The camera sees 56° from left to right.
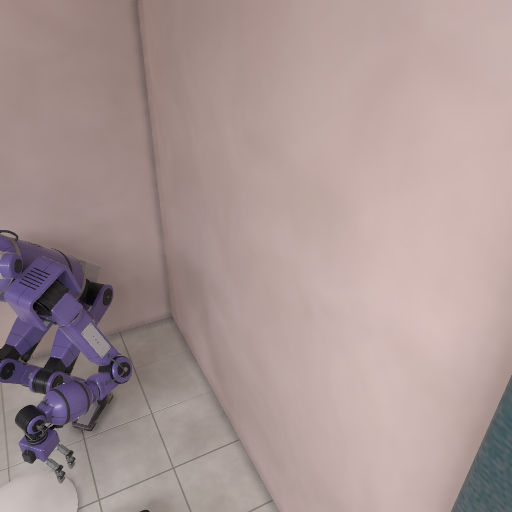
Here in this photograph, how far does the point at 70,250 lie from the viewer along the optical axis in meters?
2.255

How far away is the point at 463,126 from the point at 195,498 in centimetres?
172.6

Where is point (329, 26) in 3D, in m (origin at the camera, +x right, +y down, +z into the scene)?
(0.130, -0.407, 0.853)

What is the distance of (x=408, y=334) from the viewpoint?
865mm

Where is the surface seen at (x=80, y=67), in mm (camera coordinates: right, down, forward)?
(-687, -738, 1884)

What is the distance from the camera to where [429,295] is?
79.1 cm

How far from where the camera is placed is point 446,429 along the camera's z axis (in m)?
0.836

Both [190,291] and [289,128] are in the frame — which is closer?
[289,128]

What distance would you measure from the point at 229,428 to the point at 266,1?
67.59 inches

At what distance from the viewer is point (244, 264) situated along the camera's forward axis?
151.6 cm

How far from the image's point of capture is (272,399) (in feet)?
5.213

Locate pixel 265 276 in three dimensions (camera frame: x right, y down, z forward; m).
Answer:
(0.027, 0.059, 1.388)

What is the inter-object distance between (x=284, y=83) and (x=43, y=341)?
1979mm

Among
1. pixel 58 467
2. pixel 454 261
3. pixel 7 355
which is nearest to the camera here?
pixel 454 261

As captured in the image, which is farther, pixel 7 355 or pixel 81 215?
pixel 81 215

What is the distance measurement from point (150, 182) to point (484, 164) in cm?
183.1

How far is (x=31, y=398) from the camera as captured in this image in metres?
2.252

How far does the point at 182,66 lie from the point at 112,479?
62.61 inches

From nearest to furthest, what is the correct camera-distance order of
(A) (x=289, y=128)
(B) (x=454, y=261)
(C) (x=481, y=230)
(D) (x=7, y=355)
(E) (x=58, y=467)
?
1. (C) (x=481, y=230)
2. (B) (x=454, y=261)
3. (A) (x=289, y=128)
4. (E) (x=58, y=467)
5. (D) (x=7, y=355)

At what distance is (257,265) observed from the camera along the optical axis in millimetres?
1422

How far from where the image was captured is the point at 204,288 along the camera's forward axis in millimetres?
1999

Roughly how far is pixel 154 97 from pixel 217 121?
670mm

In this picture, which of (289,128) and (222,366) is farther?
(222,366)
